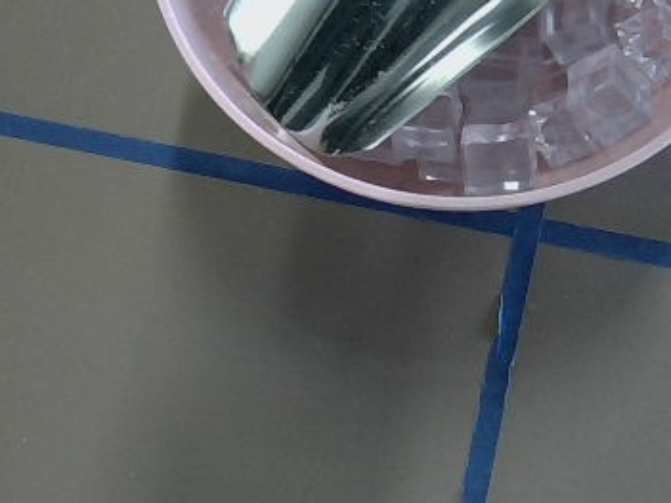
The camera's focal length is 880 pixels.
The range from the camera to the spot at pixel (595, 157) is 289 mm.
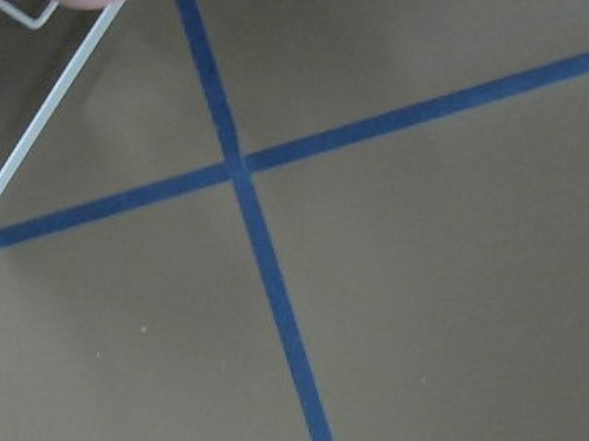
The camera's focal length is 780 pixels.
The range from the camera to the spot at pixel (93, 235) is 376 mm.
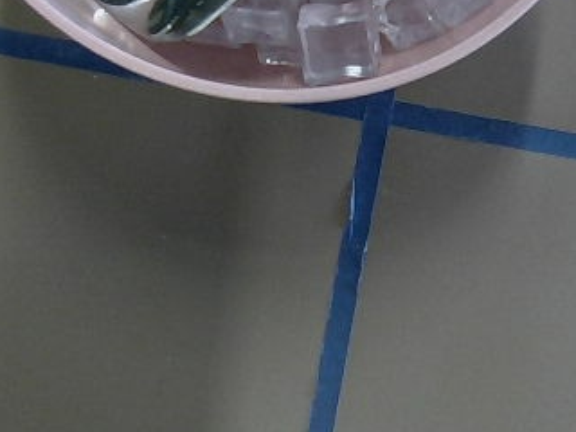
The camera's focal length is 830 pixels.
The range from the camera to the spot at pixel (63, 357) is 327 mm.
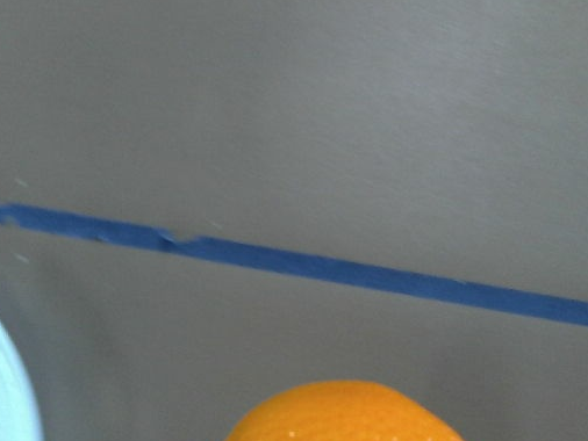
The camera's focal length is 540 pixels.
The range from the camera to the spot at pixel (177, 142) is 231 mm.
